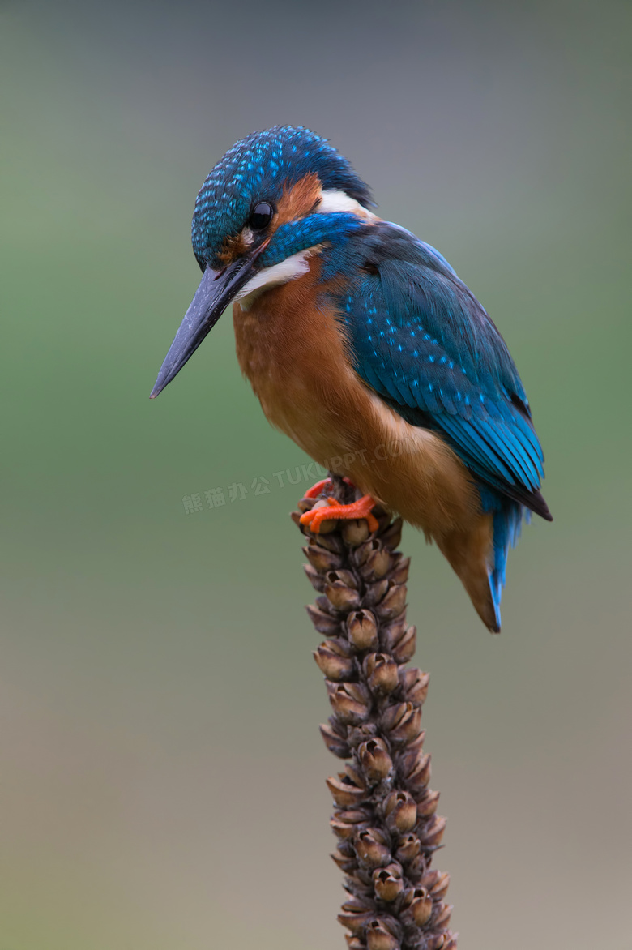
To grasp the kingfisher, what opening width is needed? Approximately 5.4 cm
Could you estimate how far the kingfisher is from the camera? Approximately 26.8 cm
